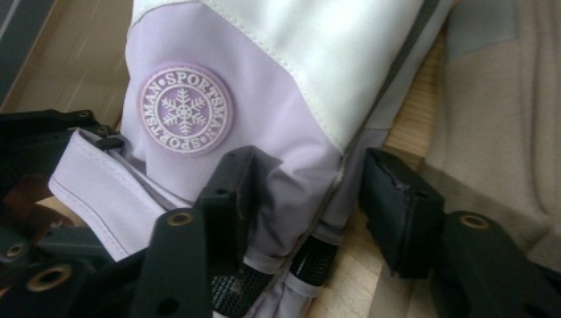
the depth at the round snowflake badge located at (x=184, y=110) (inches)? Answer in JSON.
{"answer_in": 3.7}
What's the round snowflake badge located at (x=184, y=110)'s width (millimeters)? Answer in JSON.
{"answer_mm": 32}
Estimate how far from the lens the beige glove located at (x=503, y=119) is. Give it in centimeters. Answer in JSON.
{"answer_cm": 8.1}
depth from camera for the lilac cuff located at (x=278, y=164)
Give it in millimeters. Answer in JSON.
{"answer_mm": 91}
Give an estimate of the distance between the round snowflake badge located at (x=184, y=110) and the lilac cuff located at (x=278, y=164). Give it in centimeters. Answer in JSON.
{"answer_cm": 3.6}
